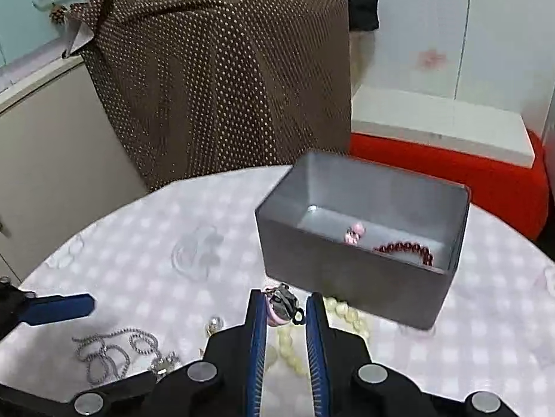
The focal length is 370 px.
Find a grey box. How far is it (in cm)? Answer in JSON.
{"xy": [306, 216], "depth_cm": 34.8}
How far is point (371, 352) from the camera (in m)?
0.244
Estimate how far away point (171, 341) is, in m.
0.262
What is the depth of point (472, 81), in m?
1.161
